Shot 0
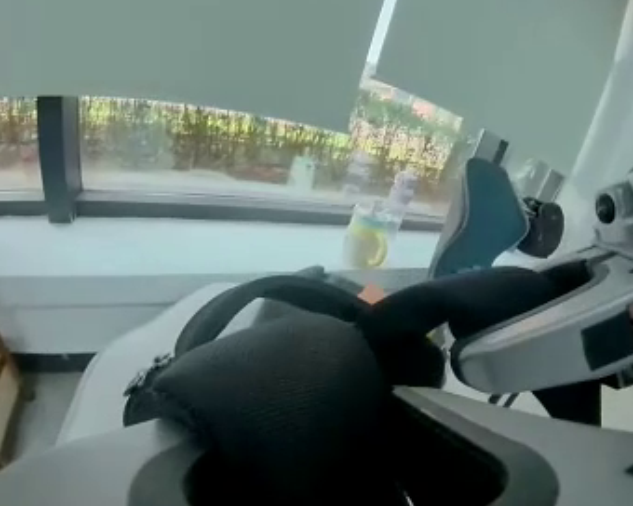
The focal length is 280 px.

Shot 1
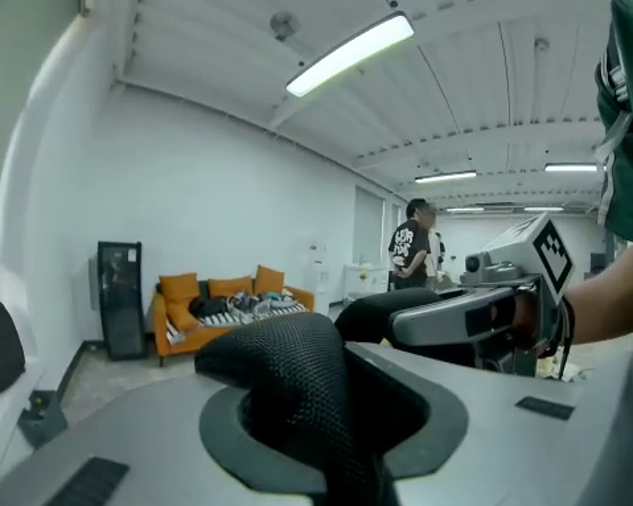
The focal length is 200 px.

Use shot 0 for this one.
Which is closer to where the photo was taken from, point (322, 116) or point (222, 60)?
Point (222, 60).
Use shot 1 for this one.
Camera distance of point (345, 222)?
443.0 centimetres.
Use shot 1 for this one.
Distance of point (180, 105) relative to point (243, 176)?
138.7 centimetres.
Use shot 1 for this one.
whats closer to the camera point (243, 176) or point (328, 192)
Point (243, 176).
